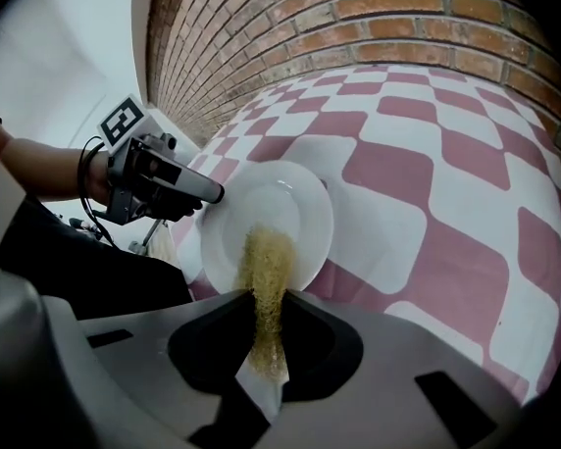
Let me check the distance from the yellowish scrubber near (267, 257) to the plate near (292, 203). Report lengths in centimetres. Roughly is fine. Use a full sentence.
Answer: A string stretched from the yellowish scrubber near (267, 257) to the plate near (292, 203) would measure 7 cm.
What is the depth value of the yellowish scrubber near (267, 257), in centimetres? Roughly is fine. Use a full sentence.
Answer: The distance between the lens and the yellowish scrubber near (267, 257) is 10 cm.
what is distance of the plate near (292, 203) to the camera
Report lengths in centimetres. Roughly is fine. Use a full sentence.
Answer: The estimated depth of the plate near (292, 203) from the camera is 15 cm.
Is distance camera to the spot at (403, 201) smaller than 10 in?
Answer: yes
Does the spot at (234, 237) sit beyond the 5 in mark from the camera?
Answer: yes
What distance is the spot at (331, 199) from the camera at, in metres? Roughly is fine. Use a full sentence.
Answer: The spot at (331, 199) lies at roughly 0.13 m from the camera.
